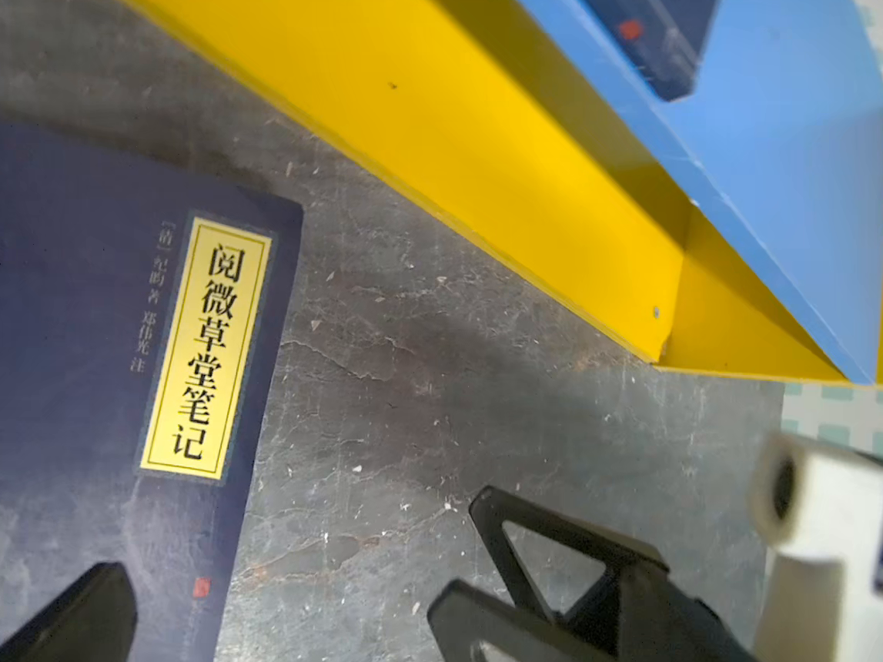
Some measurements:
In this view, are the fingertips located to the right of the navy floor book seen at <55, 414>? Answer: yep
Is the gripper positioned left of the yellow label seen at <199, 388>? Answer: nope
